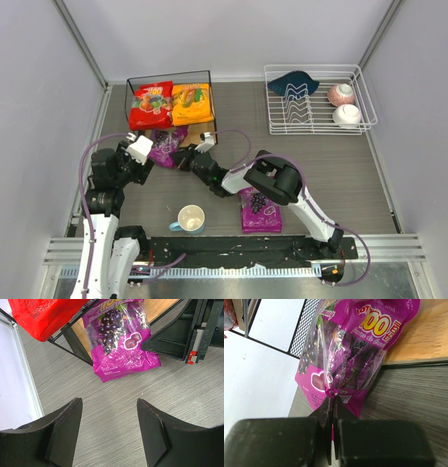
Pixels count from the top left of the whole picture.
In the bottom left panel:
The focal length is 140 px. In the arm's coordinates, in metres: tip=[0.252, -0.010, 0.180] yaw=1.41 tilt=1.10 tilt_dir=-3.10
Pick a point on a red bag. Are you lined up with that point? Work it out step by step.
Red bag: pixel (42, 313)
Spot straight below the gripper: (137, 405)
Offset right in the picture ≈ -0.061 m
Offset up in the picture ≈ 0.092 m
Picture right, in the arm's axes = (cos(yaw), sin(yaw)) = (cos(1.41), sin(1.41)) = (0.160, 0.987)
Picture up, in the arm's axes = (-sin(yaw), cos(yaw)) = (-0.987, 0.160)
Move = offset right × picture right + offset up × picture up = -0.061 × (0.160, 0.987) + 0.092 × (-0.987, 0.160) = (-0.101, -0.045) m
Goal = tip + move = (0.252, -0.010) + (-0.101, -0.045) = (0.151, -0.055) m
Length of the move = √((-0.101)² + (-0.045)²) = 0.111 m
Lined up (within 0.02 m)? 0.111 ≥ 0.02, so no
